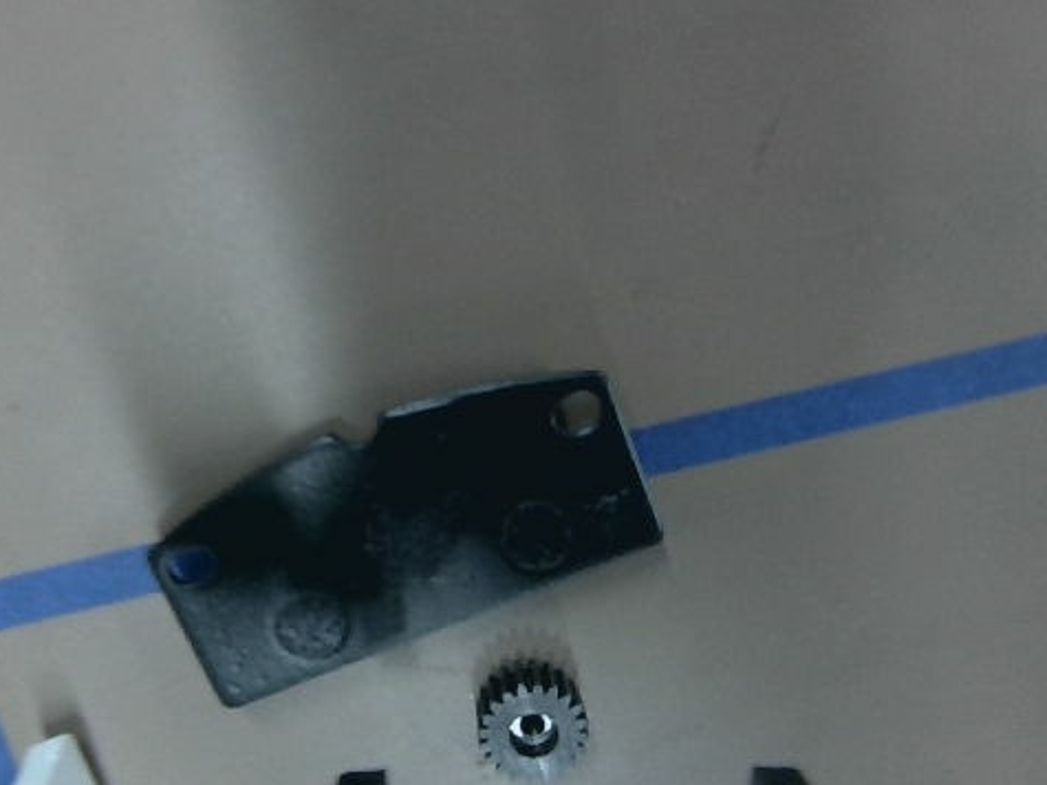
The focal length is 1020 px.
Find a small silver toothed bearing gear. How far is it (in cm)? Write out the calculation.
Pixel: (534, 726)
Edge pixels: (532, 660), (532, 777)
Size in pixels = 777 − 660 = 117 px
Real size ≈ 2.2 cm
Depth = focal length × real size ÷ size in pixels = 1020 × 2.2 ÷ 117 = 19.2 cm
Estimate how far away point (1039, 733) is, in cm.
21.5
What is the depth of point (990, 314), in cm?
19.2
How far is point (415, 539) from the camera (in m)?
0.19
